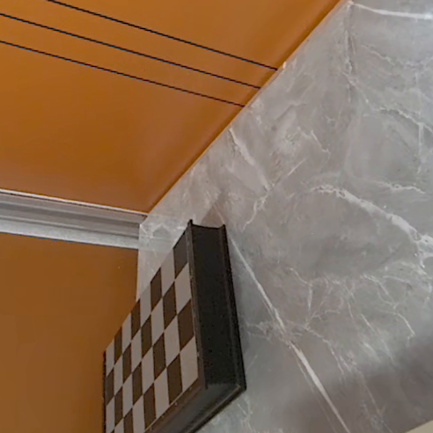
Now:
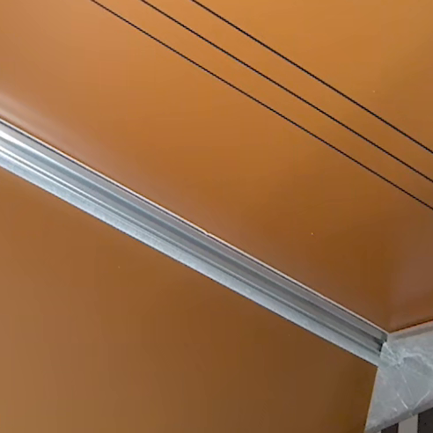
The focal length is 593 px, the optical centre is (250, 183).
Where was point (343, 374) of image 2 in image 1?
[114, 270]
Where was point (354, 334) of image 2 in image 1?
[114, 228]
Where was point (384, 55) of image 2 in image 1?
out of view
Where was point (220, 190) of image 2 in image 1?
out of view
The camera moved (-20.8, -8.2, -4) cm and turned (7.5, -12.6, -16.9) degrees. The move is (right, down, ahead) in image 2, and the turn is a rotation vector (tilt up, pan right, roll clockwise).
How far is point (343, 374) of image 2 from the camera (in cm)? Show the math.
In image 1: (114, 270)
Lens distortion: small, but non-square pixels can throw off triangulation
Estimated depth: about 92.9 cm
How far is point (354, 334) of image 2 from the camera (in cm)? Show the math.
In image 1: (114, 228)
Lens distortion: small, but non-square pixels can throw off triangulation
Estimated depth: about 93.4 cm
